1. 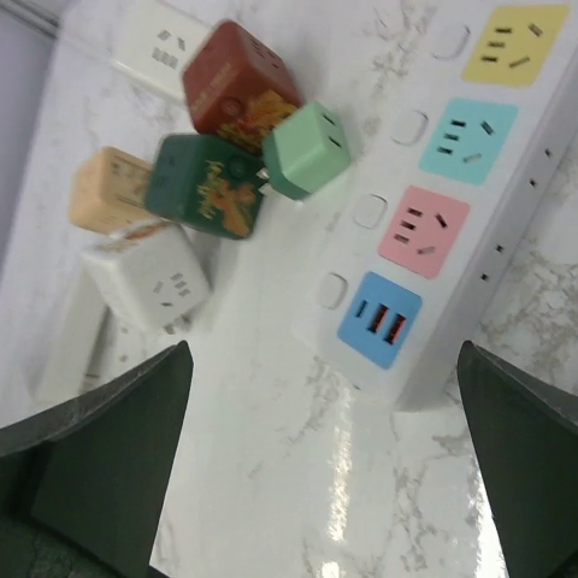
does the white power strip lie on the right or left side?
right
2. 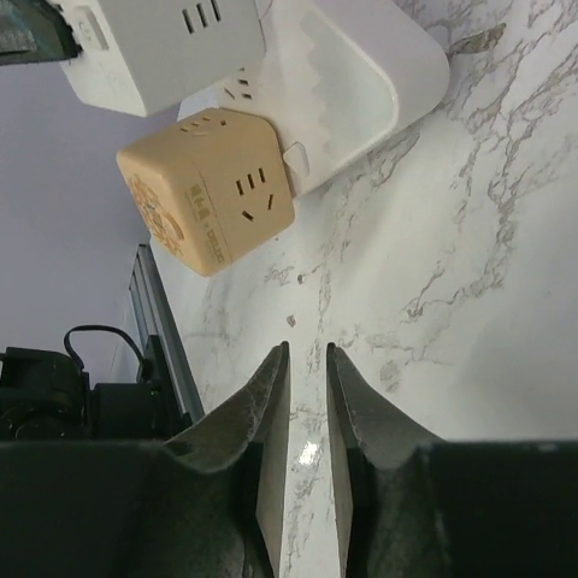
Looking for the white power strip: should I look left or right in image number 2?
left
